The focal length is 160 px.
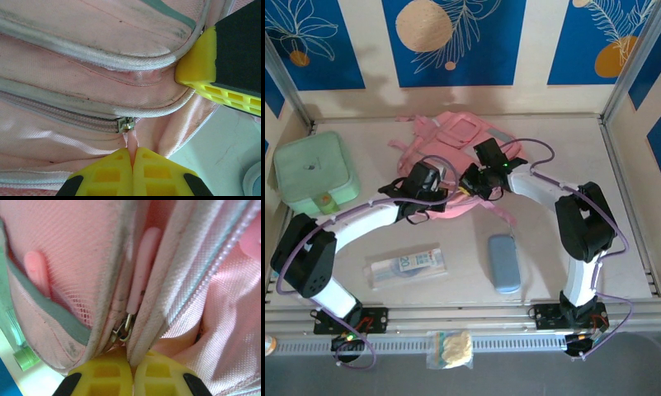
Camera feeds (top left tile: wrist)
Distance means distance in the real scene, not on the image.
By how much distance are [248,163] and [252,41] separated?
0.710ft

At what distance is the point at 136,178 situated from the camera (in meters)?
0.06

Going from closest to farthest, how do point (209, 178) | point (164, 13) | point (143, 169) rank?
point (143, 169) < point (164, 13) < point (209, 178)

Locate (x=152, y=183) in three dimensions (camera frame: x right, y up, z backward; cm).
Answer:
(0.8, -3.2, -5.9)

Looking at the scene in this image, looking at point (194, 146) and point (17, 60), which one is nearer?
point (17, 60)

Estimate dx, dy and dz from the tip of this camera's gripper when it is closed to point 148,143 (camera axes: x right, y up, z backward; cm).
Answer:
(1.1, 0.2, -2.2)

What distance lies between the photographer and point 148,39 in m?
0.09

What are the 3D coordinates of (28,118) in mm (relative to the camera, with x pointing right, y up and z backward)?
(-59, -12, -92)

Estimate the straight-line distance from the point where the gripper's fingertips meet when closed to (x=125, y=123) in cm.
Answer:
2.1

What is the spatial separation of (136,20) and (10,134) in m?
0.10

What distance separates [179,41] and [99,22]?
0.05m

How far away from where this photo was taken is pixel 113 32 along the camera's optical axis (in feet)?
0.28

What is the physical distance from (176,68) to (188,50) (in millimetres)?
14

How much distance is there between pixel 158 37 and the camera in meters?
0.09

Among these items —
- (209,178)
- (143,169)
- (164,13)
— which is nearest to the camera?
(143,169)

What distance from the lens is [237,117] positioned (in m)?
0.23

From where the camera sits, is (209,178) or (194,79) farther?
(209,178)

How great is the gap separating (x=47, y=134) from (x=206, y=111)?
11.2 centimetres

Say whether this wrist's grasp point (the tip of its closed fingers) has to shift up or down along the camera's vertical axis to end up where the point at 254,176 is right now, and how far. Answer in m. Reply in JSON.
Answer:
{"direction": "down", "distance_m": 0.063}

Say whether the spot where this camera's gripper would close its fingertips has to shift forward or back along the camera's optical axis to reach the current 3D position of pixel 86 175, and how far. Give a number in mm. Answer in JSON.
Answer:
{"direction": "back", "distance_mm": 30}

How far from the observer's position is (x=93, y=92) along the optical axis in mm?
88

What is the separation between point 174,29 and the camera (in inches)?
3.69

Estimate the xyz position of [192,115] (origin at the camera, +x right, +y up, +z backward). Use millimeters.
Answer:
(45, -13, -116)

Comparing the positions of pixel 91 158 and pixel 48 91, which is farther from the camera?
pixel 91 158

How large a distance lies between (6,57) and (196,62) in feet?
0.33

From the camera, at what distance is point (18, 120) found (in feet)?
0.30

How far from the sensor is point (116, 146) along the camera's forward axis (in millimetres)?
104
